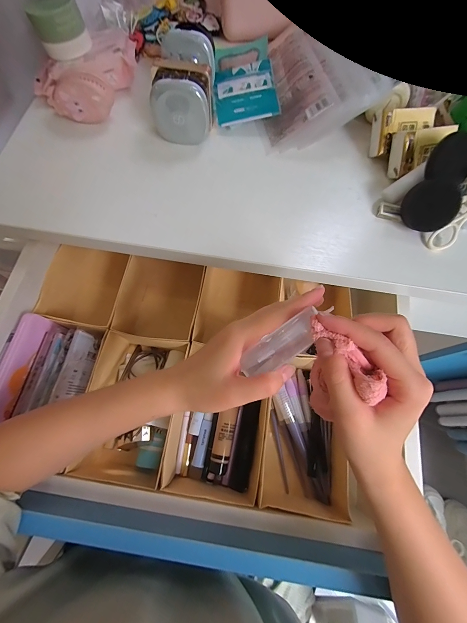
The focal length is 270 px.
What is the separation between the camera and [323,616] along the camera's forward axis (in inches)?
19.26

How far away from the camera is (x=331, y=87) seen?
354 millimetres

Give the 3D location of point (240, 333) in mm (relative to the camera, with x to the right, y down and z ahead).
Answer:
(6, 17, 208)

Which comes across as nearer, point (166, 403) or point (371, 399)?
point (371, 399)

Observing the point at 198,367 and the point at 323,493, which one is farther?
the point at 323,493

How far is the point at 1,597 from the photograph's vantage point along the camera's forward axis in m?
0.203

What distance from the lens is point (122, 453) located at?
0.407m

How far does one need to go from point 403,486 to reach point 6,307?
46.6cm

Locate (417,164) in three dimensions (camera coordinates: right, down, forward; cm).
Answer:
(23.7, -19.0, 34.7)

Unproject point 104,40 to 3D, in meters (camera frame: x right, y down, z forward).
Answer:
(-0.189, -0.396, 0.393)

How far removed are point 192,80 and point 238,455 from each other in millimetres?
491

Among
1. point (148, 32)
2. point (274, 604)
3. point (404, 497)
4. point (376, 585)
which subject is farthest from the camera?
point (148, 32)

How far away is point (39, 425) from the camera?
0.789 feet

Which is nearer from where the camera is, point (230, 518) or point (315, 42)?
point (230, 518)

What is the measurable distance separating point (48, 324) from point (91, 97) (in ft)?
1.020

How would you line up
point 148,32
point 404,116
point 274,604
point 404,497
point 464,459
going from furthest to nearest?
point 464,459 → point 148,32 → point 404,116 → point 274,604 → point 404,497

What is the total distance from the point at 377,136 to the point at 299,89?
0.419 ft

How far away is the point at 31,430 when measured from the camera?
242 millimetres

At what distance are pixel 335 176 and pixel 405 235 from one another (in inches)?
4.94

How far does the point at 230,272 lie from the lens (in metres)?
0.497

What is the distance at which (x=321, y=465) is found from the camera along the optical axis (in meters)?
0.379

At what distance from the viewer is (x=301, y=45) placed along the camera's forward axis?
39.0 centimetres

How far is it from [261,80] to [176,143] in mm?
160
